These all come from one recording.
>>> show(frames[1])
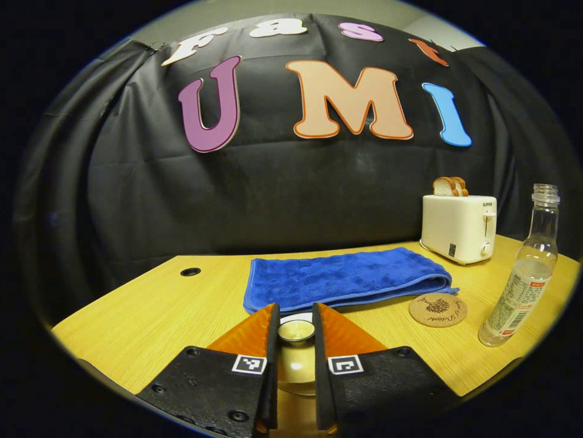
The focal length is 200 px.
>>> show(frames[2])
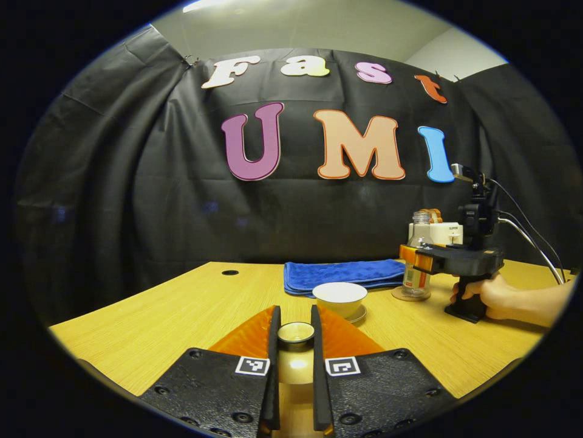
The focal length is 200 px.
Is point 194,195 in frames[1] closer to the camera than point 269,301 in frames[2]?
no
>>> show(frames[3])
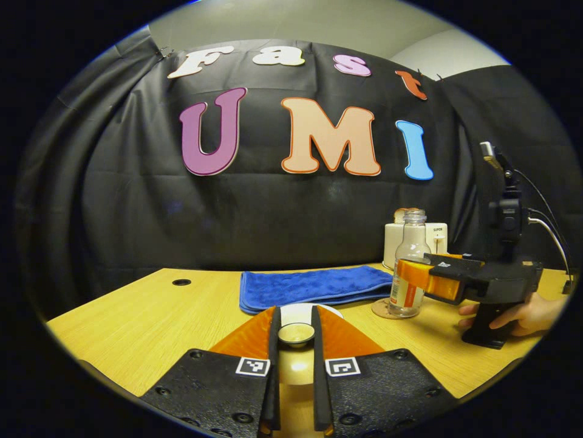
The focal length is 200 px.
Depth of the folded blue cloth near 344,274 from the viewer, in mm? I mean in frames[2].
432mm
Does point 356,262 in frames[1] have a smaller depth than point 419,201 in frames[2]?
yes
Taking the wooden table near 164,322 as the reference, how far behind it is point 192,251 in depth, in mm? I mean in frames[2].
449mm
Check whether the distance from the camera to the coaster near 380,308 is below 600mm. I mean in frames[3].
yes
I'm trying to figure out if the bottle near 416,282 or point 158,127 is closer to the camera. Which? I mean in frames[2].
the bottle near 416,282
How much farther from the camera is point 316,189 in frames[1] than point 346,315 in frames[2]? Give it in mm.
246mm
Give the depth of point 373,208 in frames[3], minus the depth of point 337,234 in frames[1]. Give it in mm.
94mm
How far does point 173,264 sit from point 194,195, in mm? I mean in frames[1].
232mm
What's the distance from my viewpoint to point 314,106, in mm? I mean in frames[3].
578mm
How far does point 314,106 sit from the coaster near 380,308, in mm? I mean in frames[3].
703mm
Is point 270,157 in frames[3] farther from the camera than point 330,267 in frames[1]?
yes
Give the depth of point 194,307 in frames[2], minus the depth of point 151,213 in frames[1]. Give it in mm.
-203mm
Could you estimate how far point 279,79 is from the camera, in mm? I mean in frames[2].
669mm
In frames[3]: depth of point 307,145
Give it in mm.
573mm
